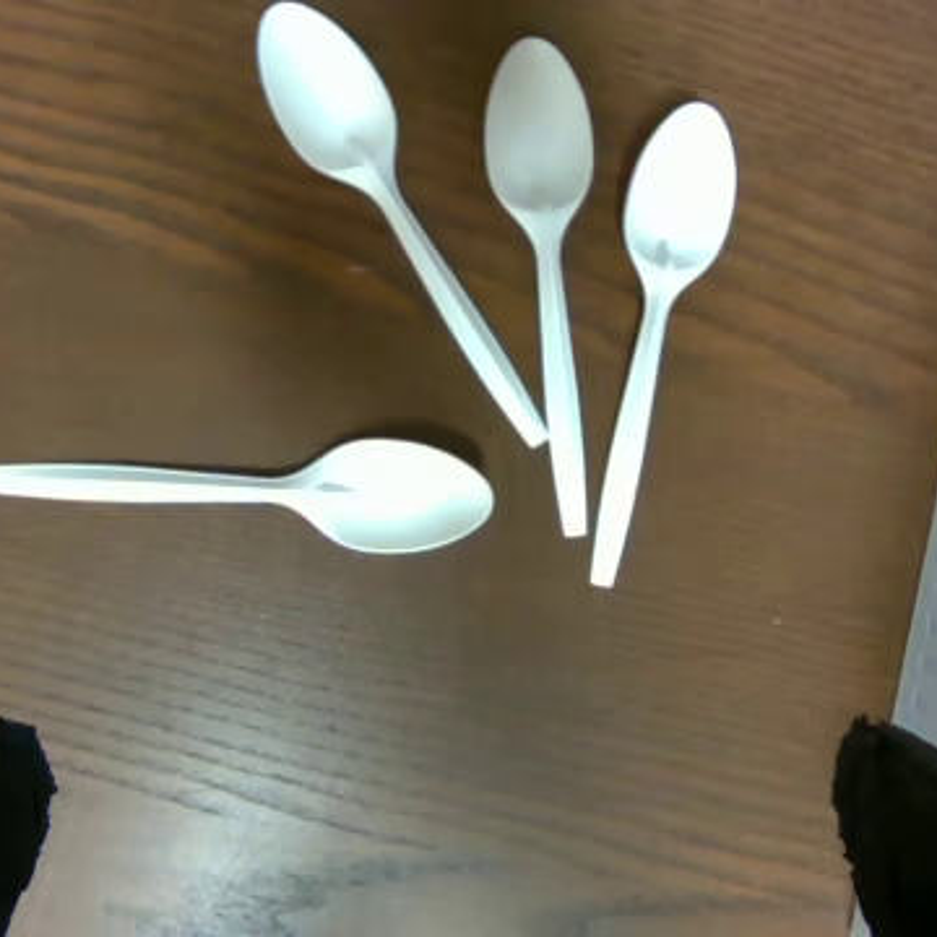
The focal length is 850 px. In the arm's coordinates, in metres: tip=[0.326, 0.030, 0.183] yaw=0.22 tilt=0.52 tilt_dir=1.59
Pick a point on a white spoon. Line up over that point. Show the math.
White spoon: at (394, 498)
Going straight down, the gripper lands at: (363, 598)
Error right in the image ≈ 0.009 m
Error up in the image ≈ 0.034 m
Image right, in the arm's axes = (cos(yaw), sin(yaw)) = (cos(0.22), sin(0.22)) = (0.976, 0.218)
Image up, in the arm's axes = (-sin(yaw), cos(yaw)) = (-0.218, 0.976)
Move = error right × image right + error up × image up = 0.009 × (0.976, 0.218) + 0.034 × (-0.218, 0.976) = (0.001, 0.035) m
Target = tip + move = (0.326, 0.030) + (0.001, 0.035) = (0.327, 0.065) m
Distance to move = √(0.001² + 0.035²) = 0.035 m
Lined up already (within 0.02 m)? 0.035 ≥ 0.02, so no
